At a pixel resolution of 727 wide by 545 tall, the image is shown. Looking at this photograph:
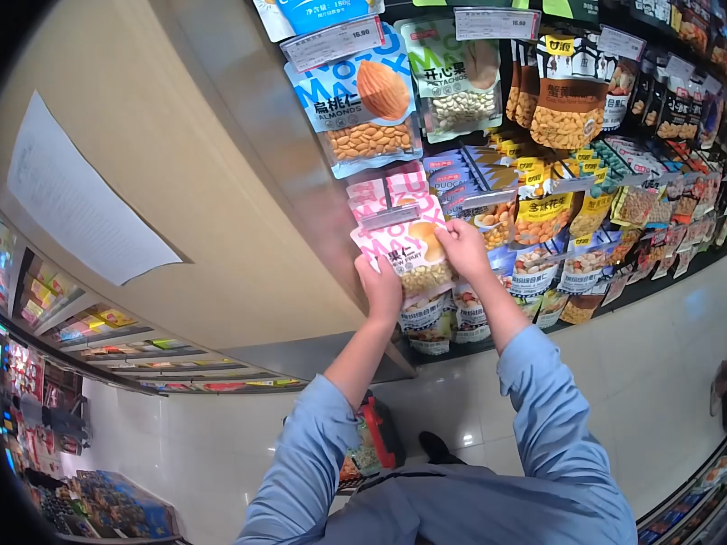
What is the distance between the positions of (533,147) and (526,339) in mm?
446

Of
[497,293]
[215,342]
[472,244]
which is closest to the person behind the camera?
[497,293]

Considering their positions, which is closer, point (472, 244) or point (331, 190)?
point (472, 244)

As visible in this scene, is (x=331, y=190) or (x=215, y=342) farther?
(x=215, y=342)

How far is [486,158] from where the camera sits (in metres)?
0.527

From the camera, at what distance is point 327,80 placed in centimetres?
32.7

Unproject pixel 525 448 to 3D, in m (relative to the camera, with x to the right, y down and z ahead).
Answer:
(0.221, 0.252, 0.282)

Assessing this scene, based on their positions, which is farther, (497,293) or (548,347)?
(497,293)

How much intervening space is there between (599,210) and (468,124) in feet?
1.390

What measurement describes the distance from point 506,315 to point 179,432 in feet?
8.628

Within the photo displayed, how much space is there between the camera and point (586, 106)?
0.990ft

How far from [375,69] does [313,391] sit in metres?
0.463

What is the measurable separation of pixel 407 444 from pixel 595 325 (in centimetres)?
122.7

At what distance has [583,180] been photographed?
37.8cm

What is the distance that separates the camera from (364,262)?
20.71 inches

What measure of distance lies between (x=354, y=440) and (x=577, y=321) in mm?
1287

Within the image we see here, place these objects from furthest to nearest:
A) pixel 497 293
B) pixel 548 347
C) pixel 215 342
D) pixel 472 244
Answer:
pixel 215 342 → pixel 472 244 → pixel 497 293 → pixel 548 347

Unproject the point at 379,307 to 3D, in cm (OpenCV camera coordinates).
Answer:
(2.6, 5.9, 46.3)

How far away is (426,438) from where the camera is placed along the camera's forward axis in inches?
49.43

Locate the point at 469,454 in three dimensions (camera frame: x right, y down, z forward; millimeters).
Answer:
(541, 984, 1172)

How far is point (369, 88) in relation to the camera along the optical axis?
0.339 m

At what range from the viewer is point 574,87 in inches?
11.10

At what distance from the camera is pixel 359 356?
1.353 ft
